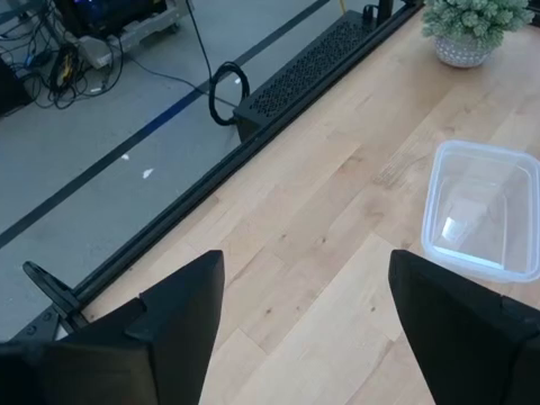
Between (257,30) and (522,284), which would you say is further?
(257,30)

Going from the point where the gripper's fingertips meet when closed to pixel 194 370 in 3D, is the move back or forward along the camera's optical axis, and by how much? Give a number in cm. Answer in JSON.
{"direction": "back", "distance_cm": 3.1}

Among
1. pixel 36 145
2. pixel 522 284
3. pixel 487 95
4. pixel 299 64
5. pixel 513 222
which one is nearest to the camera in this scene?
pixel 522 284

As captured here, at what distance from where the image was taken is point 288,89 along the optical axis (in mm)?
1044

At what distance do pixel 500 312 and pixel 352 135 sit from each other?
50.4 cm

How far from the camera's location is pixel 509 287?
0.397 m

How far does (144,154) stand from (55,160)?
0.491 m

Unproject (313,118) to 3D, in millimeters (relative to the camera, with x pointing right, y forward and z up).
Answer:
(69, 577, 132)

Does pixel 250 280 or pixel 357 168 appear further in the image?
pixel 357 168

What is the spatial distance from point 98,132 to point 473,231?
2.007 meters

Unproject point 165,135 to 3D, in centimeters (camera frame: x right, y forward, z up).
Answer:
(-54.5, 192.1, 35.0)

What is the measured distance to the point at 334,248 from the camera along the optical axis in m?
0.450

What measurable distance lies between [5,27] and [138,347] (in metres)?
3.086

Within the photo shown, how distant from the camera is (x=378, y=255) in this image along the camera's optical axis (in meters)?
0.437

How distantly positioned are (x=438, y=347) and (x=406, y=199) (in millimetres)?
422

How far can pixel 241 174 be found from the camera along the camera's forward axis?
531mm

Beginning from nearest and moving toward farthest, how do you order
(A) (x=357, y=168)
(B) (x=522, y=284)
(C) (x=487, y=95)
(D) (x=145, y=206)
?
(B) (x=522, y=284) < (A) (x=357, y=168) < (C) (x=487, y=95) < (D) (x=145, y=206)

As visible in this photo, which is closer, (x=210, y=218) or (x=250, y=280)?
(x=250, y=280)

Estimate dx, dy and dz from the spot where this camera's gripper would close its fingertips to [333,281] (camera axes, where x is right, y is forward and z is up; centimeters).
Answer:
(6.2, 31.7, -7.3)

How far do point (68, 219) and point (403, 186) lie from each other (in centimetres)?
163.9

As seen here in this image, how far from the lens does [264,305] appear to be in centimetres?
42.1

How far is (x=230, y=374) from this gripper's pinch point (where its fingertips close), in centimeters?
32.4

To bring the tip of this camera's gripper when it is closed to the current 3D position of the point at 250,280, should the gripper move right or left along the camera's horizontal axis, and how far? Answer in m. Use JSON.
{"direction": "left", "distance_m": 0.036}

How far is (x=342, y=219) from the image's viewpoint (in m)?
0.471

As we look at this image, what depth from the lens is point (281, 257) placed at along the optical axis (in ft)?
1.484

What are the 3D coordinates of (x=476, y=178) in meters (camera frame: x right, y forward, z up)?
(0.272, 0.472, 0.032)

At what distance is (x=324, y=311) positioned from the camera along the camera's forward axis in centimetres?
40.8
